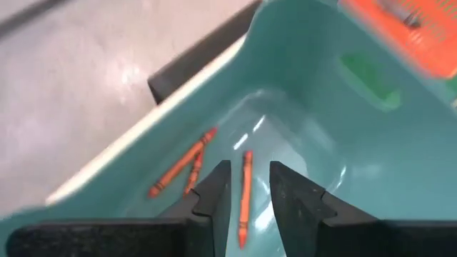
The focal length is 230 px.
| lateral move to align with the orange-red crayon located at (196, 149) | Left by 4.5 centimetres. |
| required lateral move for the orange crayon located at (196, 170) | Left. |
| the orange crayon located at (196, 170) forward separation from the gripper tips along the gripper's axis | 10.3 centimetres. |
| the orange-red crayon located at (196, 149) z distance from camera | 22.9 centimetres. |
